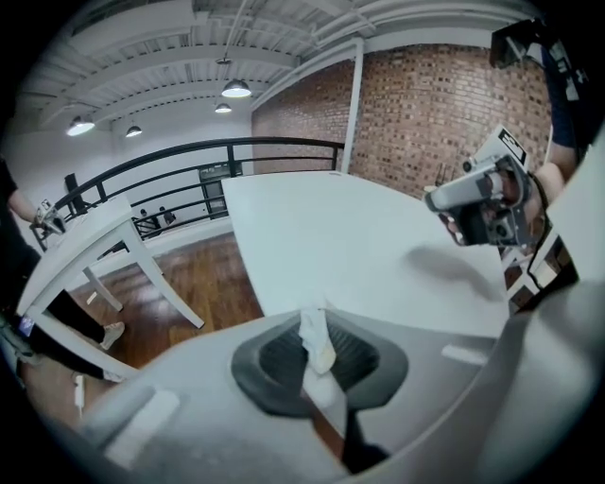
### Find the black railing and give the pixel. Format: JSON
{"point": [188, 157]}

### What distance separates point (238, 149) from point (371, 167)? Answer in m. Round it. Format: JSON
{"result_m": 5.0}

